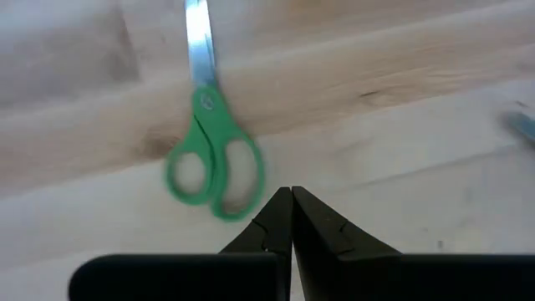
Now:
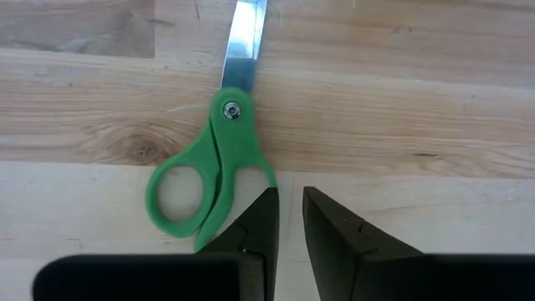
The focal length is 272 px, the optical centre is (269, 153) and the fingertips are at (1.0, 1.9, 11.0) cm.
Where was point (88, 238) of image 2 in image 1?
[133, 226]
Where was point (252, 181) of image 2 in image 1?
[238, 150]
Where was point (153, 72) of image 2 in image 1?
[145, 91]
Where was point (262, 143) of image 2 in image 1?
[238, 120]
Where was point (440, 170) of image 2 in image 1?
[387, 103]
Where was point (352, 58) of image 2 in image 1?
[284, 35]
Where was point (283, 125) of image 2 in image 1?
[249, 102]
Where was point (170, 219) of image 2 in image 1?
[188, 194]
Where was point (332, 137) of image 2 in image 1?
[289, 100]
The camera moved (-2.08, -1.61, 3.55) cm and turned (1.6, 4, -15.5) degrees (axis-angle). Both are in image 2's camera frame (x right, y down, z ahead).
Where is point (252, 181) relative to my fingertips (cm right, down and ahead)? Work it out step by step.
In image 1: (238, 150)
Lens distortion: small
Corrected for the turn = (238, 150) rotated by (-1.6, -4, 15.5) degrees = (220, 147)
Shift in y = 147 - 181 = -34 px
Pixels from centre = 147 - 153 = -6 px
Depth = (focal length * move down - pixels from centre * move ahead) / shift = (272 * (-1.61) - (-6) * 3.55) / (-34) = (-437.92 - (-21.3)) / (-34) = -416.62 / (-34) = 12.3 cm
Right of the camera = (x - centre x) * depth / focal length = (252 - 269) * 12.3 / 272 = -0.8 cm
Down from the camera = (y - centre y) * depth / focal length = (181 - 153) * 12.3 / 272 = 1.3 cm
Offset = (right, down, depth) - fingertips = (-0.8, 1.3, 12.3) - (1.0, 1.9, 11.0) = (-1.8, -0.6, 1.3) cm
Between the fingers? maybe
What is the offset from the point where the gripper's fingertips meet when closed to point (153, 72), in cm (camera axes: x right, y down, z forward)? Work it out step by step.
In image 1: (145, 91)
Lens distortion: small, but the parallax is too slight for a reliable depth
Depth ≈ 11.0 cm
Right of the camera = (x - centre x) * depth / focal length = (153 - 269) * 11.0 / 272 = -4.7 cm
Down from the camera = (y - centre y) * depth / focal length = (72 - 153) * 11.0 / 272 = -3.3 cm
Offset = (right, down, depth) - fingertips = (-4.7, -3.3, 11.0) - (1.0, 1.9, 11.0) = (-5.7, -5.2, 0.0) cm
Between the fingers? no
